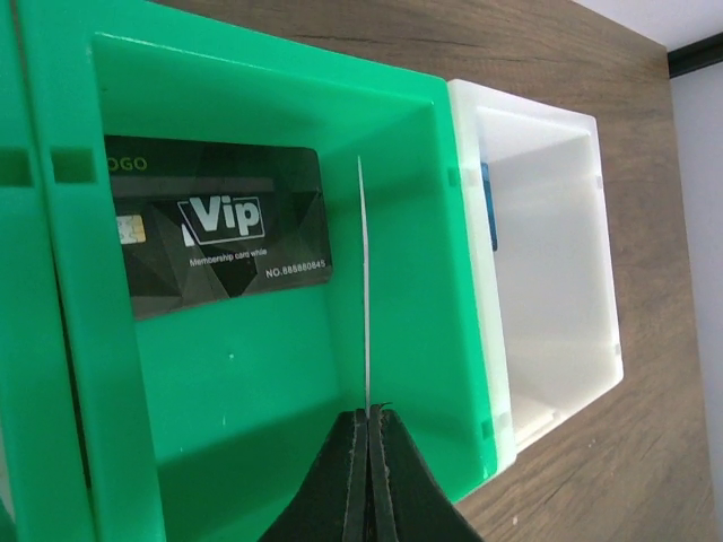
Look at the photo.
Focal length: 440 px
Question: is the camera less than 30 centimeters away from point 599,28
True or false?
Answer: false

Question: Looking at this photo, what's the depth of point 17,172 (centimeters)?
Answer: approx. 7.7 centimeters

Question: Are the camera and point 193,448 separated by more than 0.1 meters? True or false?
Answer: true

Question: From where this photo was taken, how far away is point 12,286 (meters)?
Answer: approx. 0.076 meters

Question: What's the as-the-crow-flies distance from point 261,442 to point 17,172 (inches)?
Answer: approx. 5.5 inches

